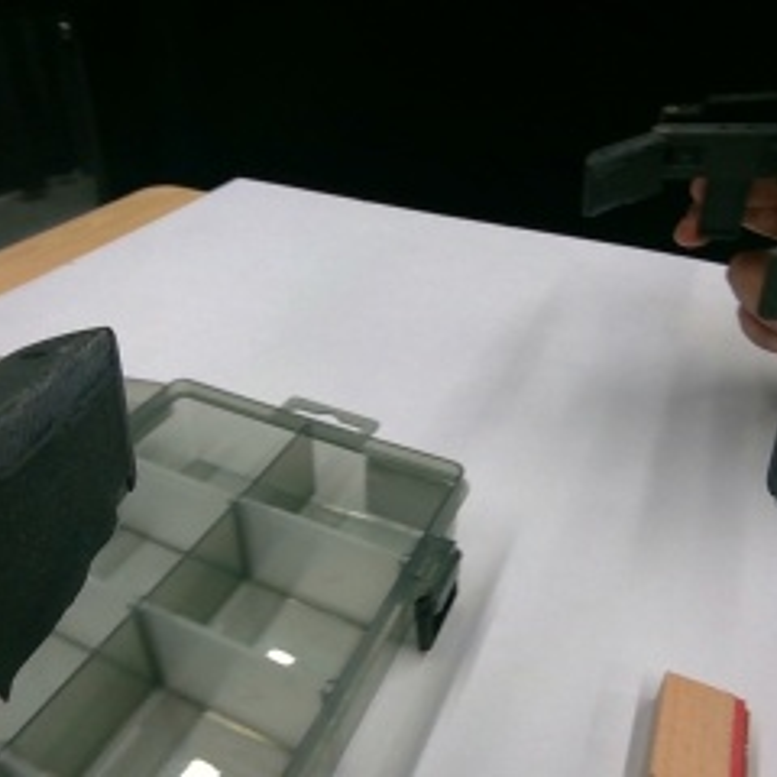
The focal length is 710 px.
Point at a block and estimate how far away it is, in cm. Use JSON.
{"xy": [694, 730], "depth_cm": 20.3}
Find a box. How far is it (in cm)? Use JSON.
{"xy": [237, 568], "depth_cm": 25.0}
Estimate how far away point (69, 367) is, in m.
0.079
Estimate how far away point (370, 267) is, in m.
0.495
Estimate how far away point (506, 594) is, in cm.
25.8
